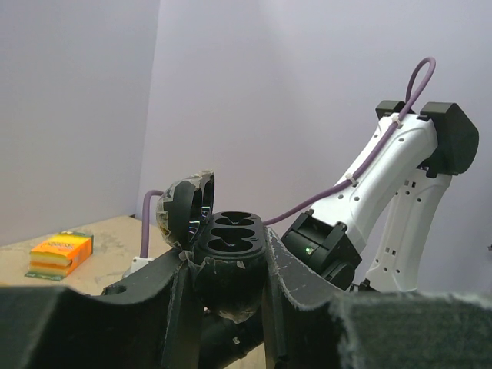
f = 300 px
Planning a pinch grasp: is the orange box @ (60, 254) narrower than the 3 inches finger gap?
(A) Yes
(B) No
B

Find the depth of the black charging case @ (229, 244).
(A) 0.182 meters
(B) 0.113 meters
B

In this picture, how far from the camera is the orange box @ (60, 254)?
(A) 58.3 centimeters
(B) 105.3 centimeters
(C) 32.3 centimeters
A

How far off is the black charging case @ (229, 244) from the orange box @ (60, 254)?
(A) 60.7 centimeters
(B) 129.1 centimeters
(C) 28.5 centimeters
A

